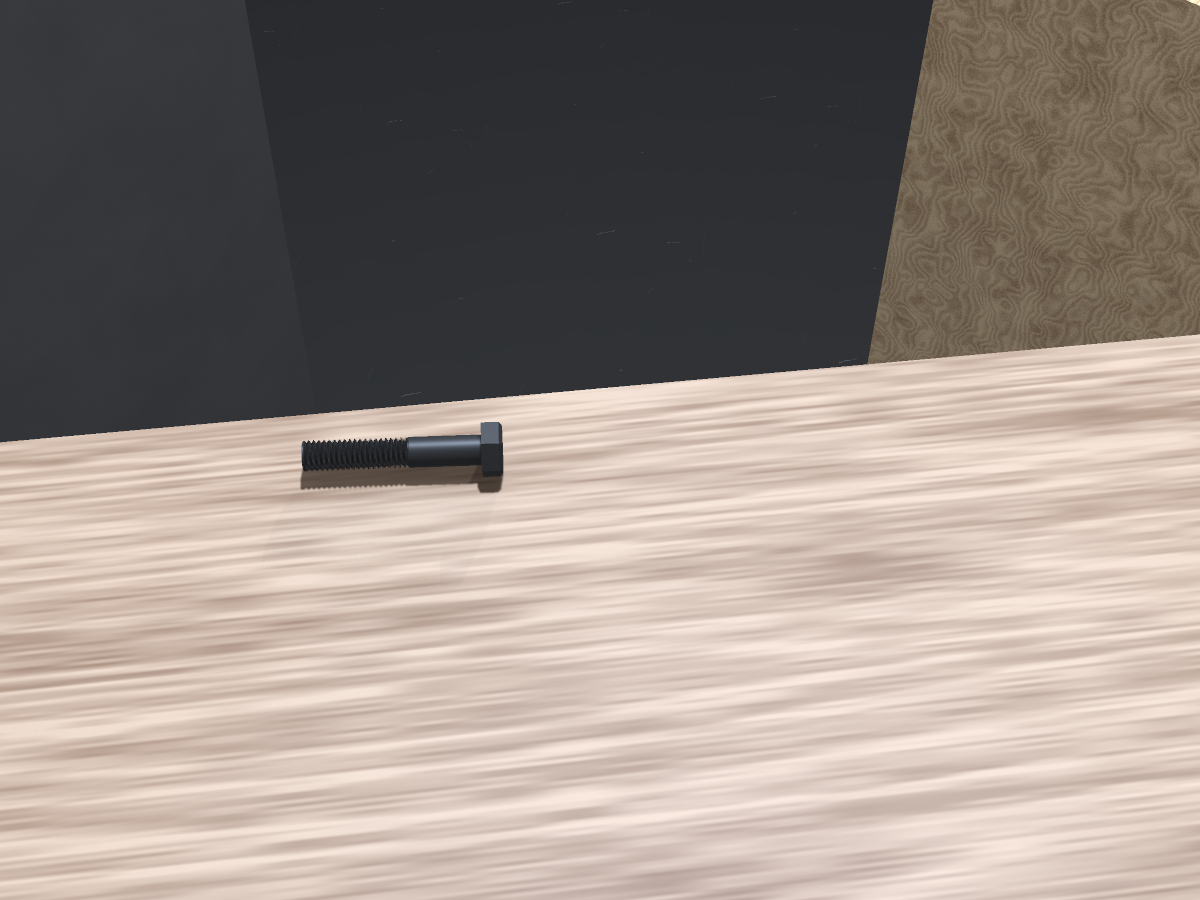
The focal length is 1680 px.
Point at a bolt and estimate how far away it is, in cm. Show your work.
Position in the image: (411, 452)
Opposite edges: (301, 449), (502, 449)
Size in the image = 502 − 301 = 201 px
Physical size ≈ 3.1 cm
Depth = focal length × physical size ÷ size in the image = 1680 × 3.1 ÷ 201 = 25.9 cm
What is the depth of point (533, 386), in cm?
212.1
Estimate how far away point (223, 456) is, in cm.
26.6
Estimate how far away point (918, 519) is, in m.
0.26
